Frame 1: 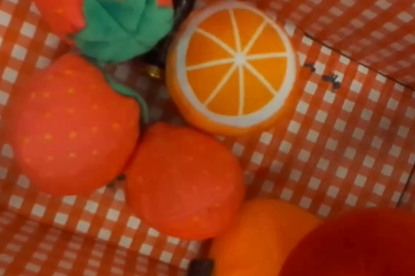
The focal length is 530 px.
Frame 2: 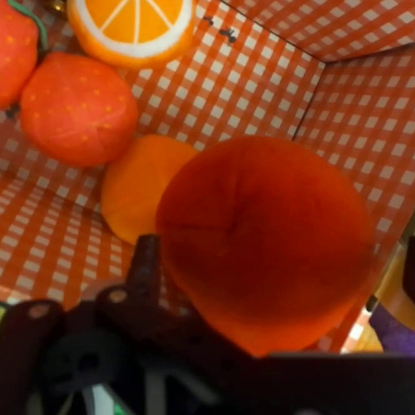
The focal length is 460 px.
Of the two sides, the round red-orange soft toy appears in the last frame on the left.
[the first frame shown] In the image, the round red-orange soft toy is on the left.
